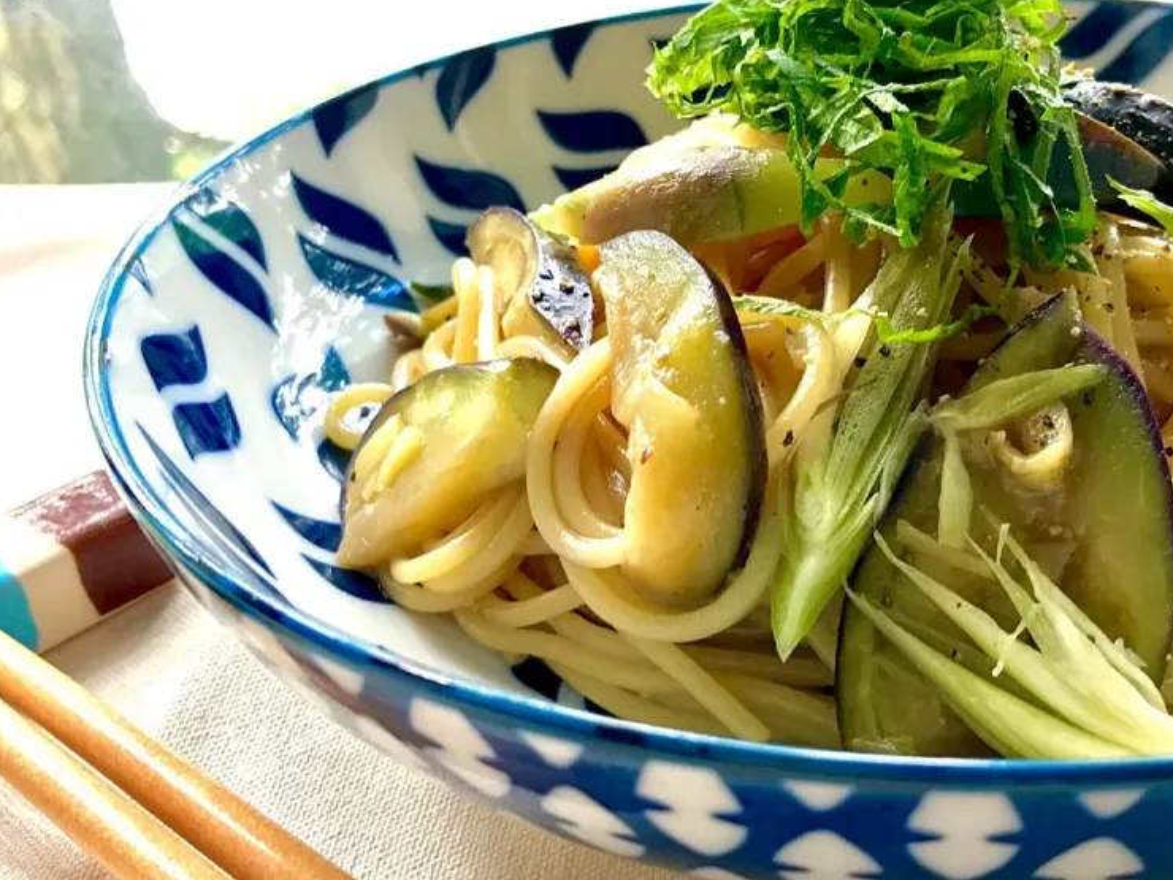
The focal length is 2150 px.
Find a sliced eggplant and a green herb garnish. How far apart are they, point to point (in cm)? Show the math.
Sliced eggplant: at (682, 419), depth ≈ 26.4 cm
Green herb garnish: at (899, 56), depth ≈ 29.2 cm
Gap across the image ≈ 5.6 cm
Depth gap = 29.2 - 26.4 = 2.8 cm
Total distance = √(gap across the image² + depth gap²) = √(5.6² + 2.8²) = 6.3 cm
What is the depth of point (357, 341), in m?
0.350
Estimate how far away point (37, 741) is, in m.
0.280
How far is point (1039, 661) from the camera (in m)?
0.253
